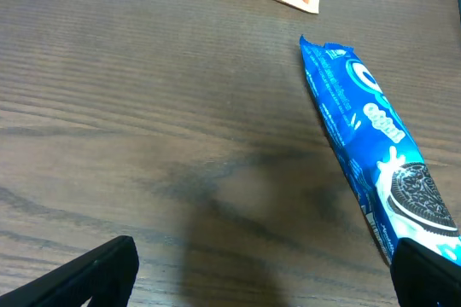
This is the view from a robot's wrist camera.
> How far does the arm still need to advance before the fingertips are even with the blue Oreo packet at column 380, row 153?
approximately 8.1 cm
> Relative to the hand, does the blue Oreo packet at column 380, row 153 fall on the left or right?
right
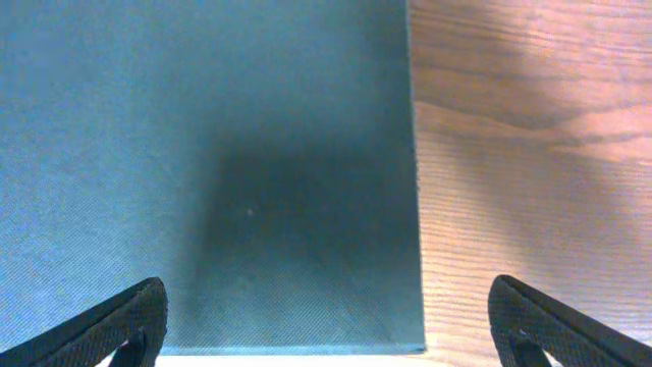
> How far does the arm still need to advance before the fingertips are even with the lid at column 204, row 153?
approximately 5.8 cm
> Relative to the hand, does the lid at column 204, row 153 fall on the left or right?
left
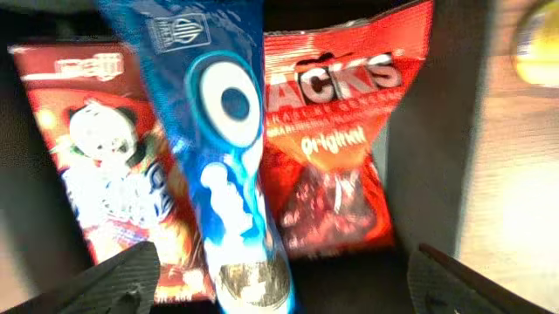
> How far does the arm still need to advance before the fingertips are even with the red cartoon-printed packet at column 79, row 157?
approximately 3.7 cm
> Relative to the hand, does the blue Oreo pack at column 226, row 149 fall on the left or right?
left
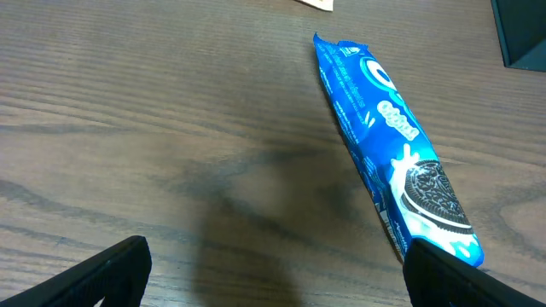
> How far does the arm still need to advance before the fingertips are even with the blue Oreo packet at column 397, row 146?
approximately 8.4 cm
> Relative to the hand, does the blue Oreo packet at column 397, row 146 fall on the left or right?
right
